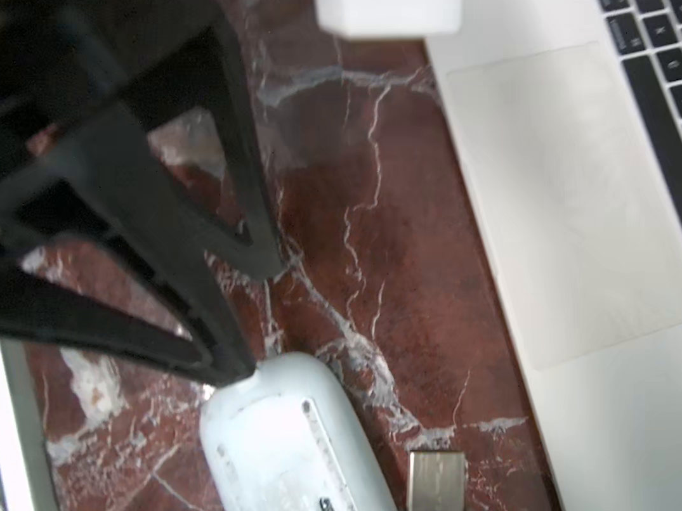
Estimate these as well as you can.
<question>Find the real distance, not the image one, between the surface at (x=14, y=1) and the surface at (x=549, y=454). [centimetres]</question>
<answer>Somewhere around 19.2 centimetres.</answer>
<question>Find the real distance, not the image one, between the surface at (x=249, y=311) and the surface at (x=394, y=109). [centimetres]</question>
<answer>Somewhere around 11.2 centimetres.</answer>
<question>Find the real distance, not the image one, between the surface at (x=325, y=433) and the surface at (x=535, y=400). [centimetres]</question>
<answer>Somewhere around 8.6 centimetres.</answer>
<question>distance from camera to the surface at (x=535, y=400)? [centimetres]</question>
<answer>Around 16.2 centimetres.</answer>
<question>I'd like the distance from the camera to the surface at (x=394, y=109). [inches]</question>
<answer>I'd say 8.4 inches.</answer>
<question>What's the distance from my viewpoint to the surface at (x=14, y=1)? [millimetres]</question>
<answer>Roughly 90 millimetres from the viewpoint.</answer>
